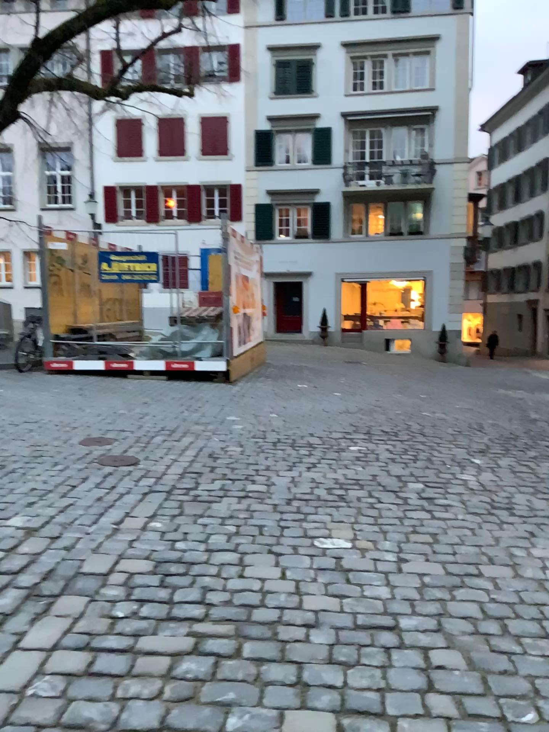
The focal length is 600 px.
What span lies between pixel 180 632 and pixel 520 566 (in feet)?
5.56

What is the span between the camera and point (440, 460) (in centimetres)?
487

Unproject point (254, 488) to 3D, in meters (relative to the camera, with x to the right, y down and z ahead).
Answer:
(-0.13, 0.89, 4.13)

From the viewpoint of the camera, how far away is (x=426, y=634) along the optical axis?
236 centimetres

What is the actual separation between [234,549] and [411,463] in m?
2.12

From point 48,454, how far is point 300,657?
3187 mm

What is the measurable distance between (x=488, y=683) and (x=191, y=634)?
3.57ft

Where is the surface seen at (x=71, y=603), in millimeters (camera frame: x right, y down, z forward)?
(-853, 1036, 2555)

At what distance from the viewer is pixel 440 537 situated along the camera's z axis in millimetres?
3334

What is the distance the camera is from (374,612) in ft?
8.28

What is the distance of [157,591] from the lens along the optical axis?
267 centimetres

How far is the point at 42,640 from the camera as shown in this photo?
228cm

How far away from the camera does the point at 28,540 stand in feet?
10.4

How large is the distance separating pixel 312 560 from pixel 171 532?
2.69ft

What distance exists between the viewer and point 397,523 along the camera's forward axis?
3.55 metres

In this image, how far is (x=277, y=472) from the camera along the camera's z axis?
14.9 ft

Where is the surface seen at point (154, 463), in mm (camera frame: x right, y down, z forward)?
(-909, 805, 4625)
